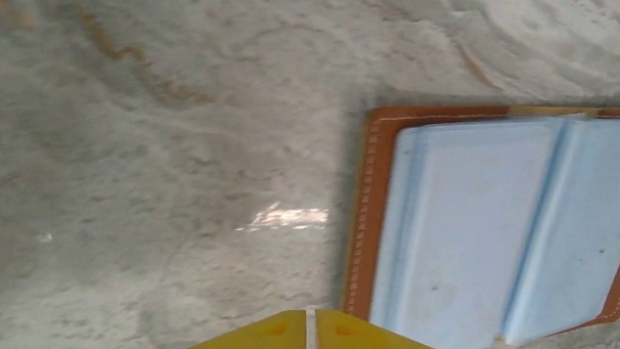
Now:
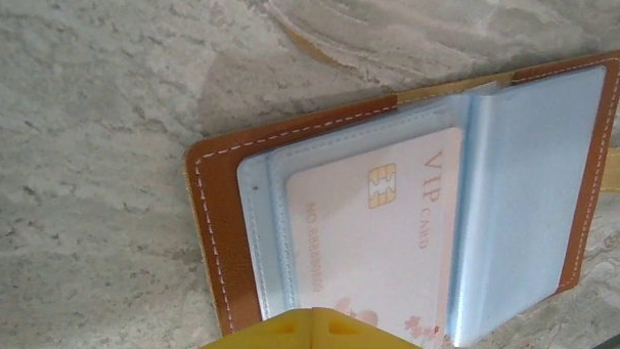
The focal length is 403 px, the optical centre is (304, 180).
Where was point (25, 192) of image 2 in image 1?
[284, 151]
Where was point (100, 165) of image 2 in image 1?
[332, 138]
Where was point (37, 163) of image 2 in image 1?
[297, 131]
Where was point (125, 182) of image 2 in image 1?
[342, 153]
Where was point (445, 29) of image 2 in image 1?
[569, 66]
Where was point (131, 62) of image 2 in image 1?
[368, 68]
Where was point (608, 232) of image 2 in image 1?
out of view
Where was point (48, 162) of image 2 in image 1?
[303, 131]
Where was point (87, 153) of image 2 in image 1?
[327, 128]
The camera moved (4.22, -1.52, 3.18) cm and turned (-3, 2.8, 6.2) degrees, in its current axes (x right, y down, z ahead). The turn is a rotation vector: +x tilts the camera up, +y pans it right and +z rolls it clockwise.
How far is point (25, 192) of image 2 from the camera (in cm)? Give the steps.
Same point in image 1: (284, 151)
Lens distortion: small
With the camera's turn undone = (284, 151) rotated by (3, -2.8, -6.2) degrees = (260, 133)
Shift in x = 260 - 25 = 235 px
Pixels from centre = 260 - 304 = -44 px
Depth = (focal length * move right - pixels from centre * move ahead) / shift = (403 * 4.22 - (-44) * 3.18) / 235 = (1700.66 - (-139.92)) / 235 = 1840.58 / 235 = 7.8 cm
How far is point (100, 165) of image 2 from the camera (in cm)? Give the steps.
Same point in image 1: (332, 138)
Lens distortion: small
With the camera's turn undone = (332, 138) rotated by (3, -2.8, -6.2) degrees = (307, 115)
Shift in x = 307 - 100 = 207 px
Pixels from centre = 307 - 304 = 3 px
Depth = (focal length * move right - pixels from centre * move ahead) / shift = (403 * 4.22 - 3 * 3.18) / 207 = (1700.66 - 9.54) / 207 = 1691.12 / 207 = 8.2 cm
